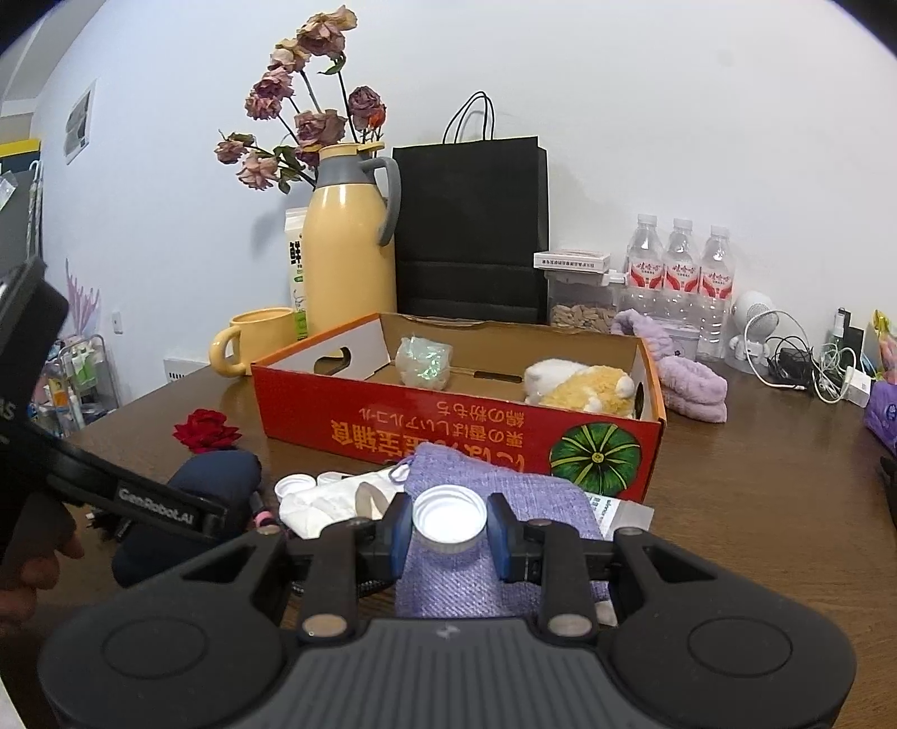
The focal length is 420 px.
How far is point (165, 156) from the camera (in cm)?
91.2
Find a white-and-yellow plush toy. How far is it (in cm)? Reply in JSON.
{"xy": [599, 388], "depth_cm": 33.7}
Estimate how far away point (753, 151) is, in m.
0.470
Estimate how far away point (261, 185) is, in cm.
58.8
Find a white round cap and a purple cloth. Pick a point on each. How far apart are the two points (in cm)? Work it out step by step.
White round cap: pixel (449, 515), depth: about 14.7 cm
Purple cloth: pixel (437, 585), depth: about 17.5 cm
Difference in the image plane: about 4.2 cm
Depth difference = 17.5 - 14.7 = 2.8 cm
Total distance = sqrt(difference in the image plane^2 + depth difference^2) = sqrt(4.2^2 + 2.8^2) = 5.0 cm
